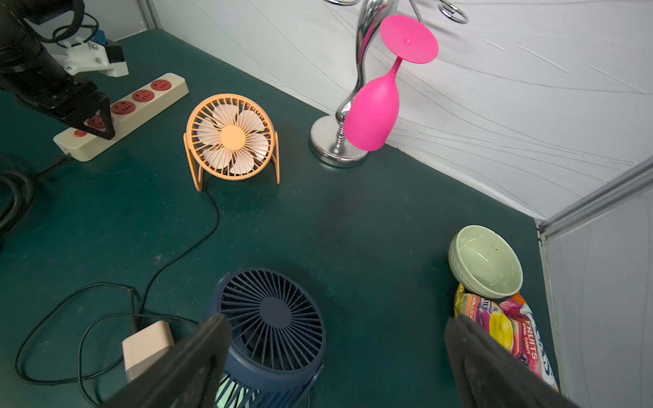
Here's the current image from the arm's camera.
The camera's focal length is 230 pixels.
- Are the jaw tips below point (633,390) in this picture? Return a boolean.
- false
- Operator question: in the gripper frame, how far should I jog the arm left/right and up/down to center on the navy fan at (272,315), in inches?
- left by 3 in; down by 5 in
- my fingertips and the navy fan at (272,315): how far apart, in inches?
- 7 in
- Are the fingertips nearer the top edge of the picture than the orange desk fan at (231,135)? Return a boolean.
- false
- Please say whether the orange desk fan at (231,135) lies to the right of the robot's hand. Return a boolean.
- false
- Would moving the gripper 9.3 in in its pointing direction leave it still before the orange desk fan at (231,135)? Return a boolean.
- true
